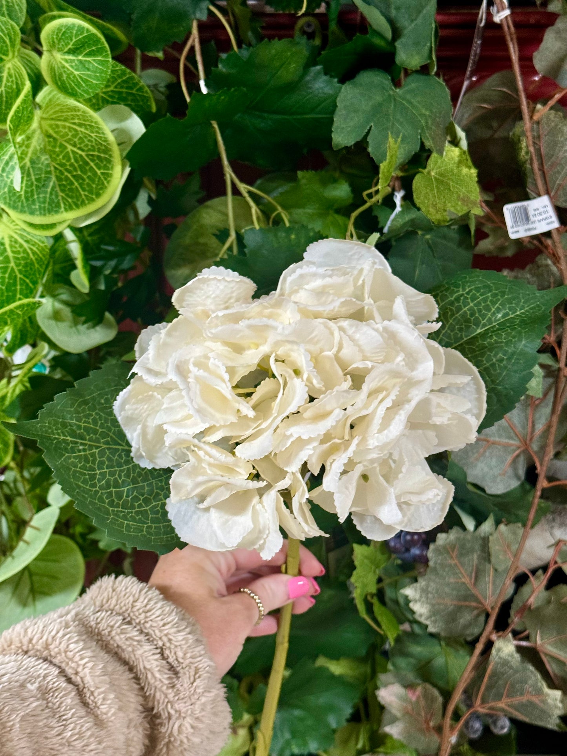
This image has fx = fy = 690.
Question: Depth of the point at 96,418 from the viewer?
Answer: The depth of the point at 96,418 is 0.408 m.

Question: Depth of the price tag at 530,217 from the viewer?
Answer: The depth of the price tag at 530,217 is 0.504 m.

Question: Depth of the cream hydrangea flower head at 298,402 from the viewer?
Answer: The depth of the cream hydrangea flower head at 298,402 is 0.328 m.

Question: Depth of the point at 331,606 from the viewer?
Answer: The depth of the point at 331,606 is 0.602 m.

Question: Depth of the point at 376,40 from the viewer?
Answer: The depth of the point at 376,40 is 0.456 m.

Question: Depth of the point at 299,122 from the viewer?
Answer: The depth of the point at 299,122 is 0.485 m.

